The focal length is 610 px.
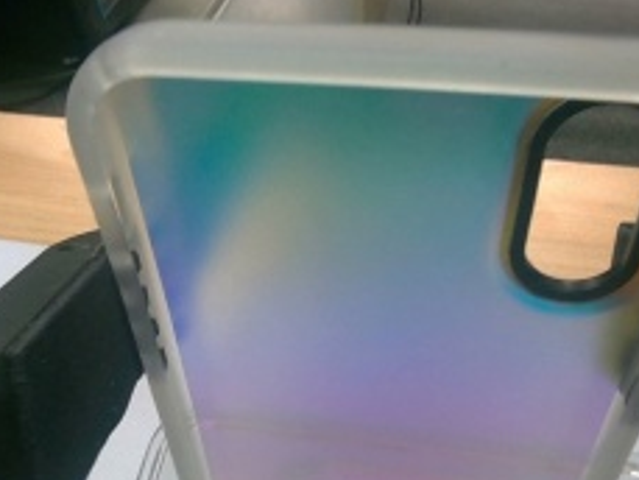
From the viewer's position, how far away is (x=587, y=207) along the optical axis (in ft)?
0.86

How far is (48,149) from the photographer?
1.026ft

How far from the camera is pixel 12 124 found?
1.079 feet

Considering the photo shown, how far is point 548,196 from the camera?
10.49 inches

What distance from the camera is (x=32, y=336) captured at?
0.227 feet

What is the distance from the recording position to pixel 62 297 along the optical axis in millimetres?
76

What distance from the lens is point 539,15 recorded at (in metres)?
1.60

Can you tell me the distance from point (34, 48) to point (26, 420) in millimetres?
1439

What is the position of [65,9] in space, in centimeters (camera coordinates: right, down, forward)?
(-53.3, -48.3, 130.5)

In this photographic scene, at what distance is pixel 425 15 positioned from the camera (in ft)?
5.38

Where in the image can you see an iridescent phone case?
(394, 302)

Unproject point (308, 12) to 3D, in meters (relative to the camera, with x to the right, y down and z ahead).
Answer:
(-0.030, -0.640, 1.748)
